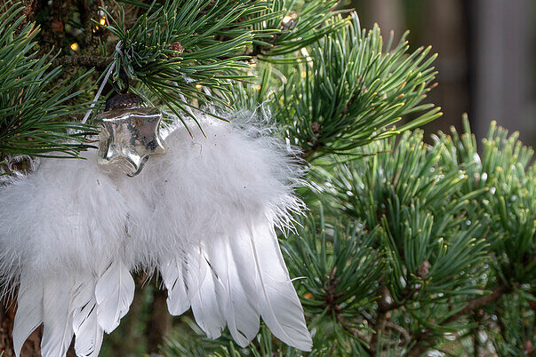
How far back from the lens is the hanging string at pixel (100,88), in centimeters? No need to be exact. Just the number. 46
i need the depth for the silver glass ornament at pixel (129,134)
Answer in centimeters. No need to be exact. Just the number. 46
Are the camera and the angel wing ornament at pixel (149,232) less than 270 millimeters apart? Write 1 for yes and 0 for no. 0
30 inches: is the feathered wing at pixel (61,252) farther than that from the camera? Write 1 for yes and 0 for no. 0
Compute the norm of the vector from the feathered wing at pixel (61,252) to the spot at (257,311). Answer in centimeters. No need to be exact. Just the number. 7
